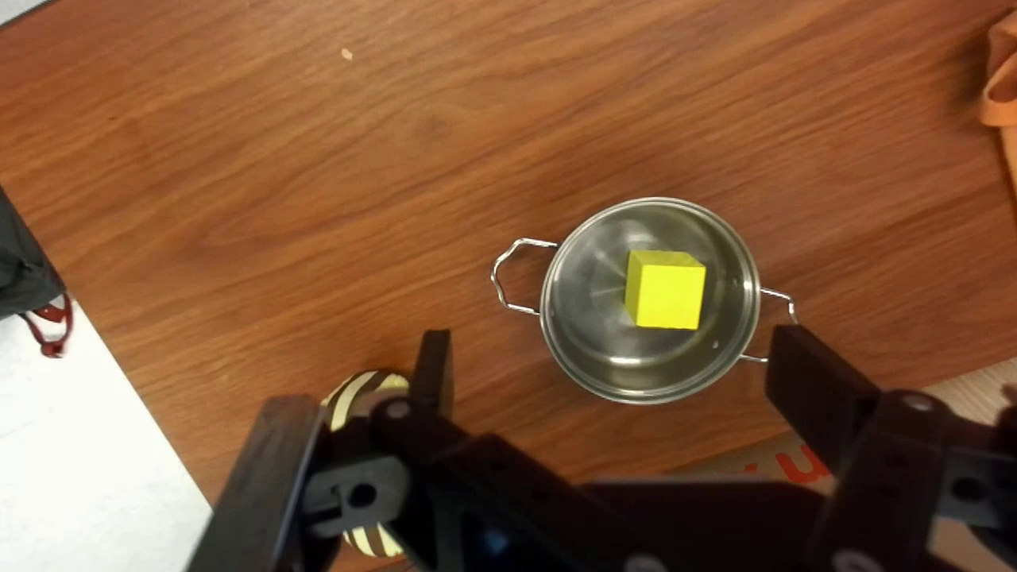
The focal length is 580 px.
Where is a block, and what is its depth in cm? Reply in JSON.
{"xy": [670, 296], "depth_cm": 27.5}
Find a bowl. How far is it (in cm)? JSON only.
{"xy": [584, 318], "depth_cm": 30.7}
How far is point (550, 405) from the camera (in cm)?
32.8
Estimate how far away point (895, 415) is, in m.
0.11
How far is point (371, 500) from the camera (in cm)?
11.3
